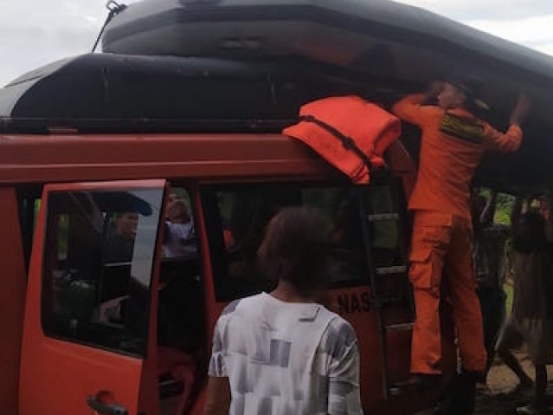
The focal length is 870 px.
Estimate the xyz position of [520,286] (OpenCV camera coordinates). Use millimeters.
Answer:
(1932, 618, 7115)

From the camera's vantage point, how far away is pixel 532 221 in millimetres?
7209

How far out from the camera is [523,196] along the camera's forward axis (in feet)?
24.7

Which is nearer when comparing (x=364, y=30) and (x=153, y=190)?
(x=153, y=190)

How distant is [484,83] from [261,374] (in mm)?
3132

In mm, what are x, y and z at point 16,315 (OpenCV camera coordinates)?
(-1113, 462, 3698)

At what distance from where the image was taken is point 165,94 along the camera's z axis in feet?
14.9

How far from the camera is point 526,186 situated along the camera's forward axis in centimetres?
732

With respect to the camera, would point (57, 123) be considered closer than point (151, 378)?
No

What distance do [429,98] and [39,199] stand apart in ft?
8.20

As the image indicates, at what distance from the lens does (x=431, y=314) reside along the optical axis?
464 cm

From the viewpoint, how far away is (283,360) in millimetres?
2513

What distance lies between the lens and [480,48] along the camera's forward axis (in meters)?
5.07

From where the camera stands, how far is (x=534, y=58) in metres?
5.30

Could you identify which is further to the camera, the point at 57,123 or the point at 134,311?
the point at 57,123

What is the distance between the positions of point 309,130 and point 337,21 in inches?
26.4

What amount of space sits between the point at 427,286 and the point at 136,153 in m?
1.72

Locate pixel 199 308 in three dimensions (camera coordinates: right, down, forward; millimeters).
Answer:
(-386, 503, 4369)

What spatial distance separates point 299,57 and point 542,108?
1.54 metres

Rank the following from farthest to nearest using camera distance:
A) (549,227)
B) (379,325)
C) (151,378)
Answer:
(549,227)
(379,325)
(151,378)

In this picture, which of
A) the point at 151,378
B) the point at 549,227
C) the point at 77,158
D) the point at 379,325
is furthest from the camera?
the point at 549,227

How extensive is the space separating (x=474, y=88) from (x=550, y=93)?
57cm

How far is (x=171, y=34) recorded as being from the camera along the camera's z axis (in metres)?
4.92
